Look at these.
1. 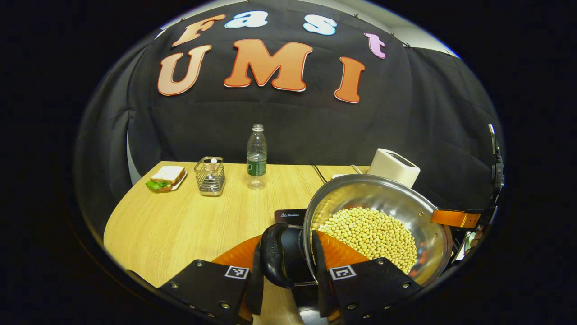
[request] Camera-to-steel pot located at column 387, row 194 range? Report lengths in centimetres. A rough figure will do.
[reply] 23 centimeters.
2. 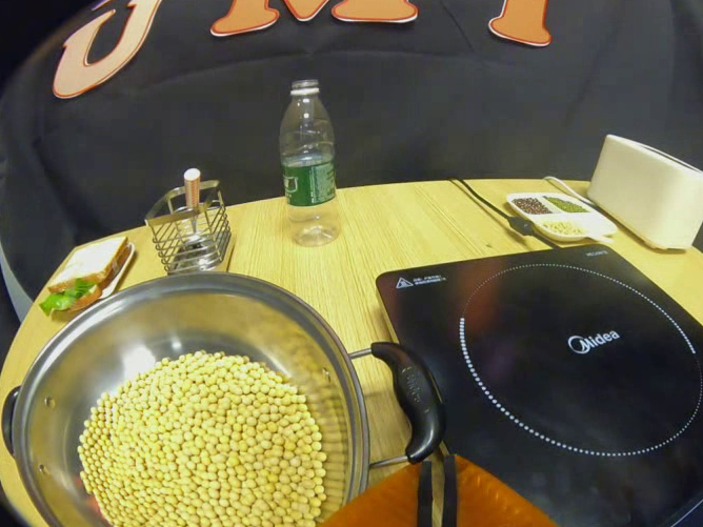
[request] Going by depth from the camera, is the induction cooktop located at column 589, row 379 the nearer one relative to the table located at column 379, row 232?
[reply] Yes.
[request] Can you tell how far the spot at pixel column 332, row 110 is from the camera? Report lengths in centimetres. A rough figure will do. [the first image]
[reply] 64 centimeters.
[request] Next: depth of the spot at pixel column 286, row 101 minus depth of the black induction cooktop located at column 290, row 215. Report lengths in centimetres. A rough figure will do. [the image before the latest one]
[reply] 29 centimeters.
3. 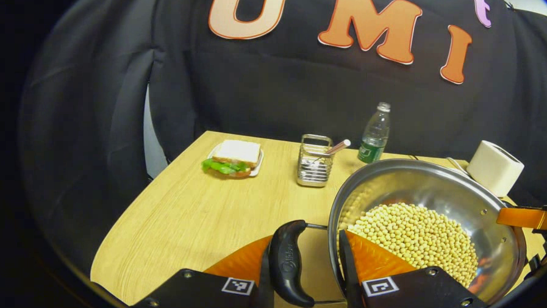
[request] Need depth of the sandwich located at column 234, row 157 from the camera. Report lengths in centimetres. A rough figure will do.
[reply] 44 centimeters.
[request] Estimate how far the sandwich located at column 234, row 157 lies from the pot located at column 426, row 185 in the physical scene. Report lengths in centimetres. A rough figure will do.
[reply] 38 centimeters.
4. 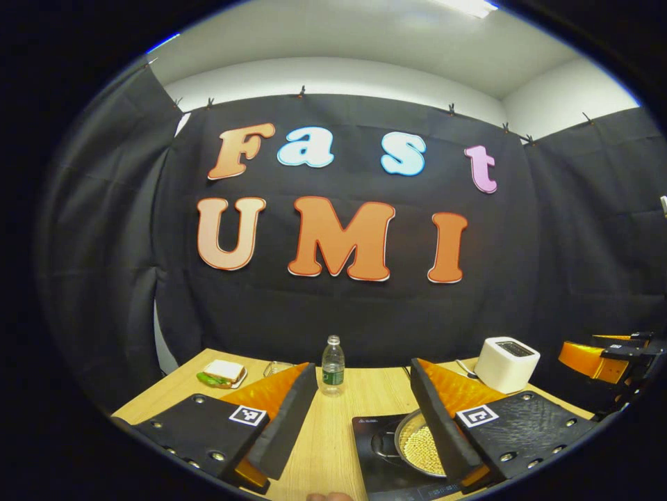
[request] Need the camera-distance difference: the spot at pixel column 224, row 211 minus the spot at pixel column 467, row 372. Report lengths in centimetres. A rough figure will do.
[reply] 26 centimeters.
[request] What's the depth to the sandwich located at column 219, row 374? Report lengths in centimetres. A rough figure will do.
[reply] 49 centimeters.
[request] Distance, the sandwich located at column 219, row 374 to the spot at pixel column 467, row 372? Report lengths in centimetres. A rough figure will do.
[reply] 80 centimeters.
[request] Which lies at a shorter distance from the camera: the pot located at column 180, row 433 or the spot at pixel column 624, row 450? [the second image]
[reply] The spot at pixel column 624, row 450.
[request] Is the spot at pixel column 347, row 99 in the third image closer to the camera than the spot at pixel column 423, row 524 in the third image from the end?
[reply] No.
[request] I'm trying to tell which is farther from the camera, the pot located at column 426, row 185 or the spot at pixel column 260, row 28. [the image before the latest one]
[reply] The spot at pixel column 260, row 28.
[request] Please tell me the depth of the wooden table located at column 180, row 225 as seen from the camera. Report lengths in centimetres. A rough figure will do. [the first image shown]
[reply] 26 centimeters.
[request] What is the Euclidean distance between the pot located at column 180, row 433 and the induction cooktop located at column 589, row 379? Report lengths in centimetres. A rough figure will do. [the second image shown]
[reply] 28 centimeters.
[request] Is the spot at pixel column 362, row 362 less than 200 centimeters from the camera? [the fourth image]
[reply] Yes.
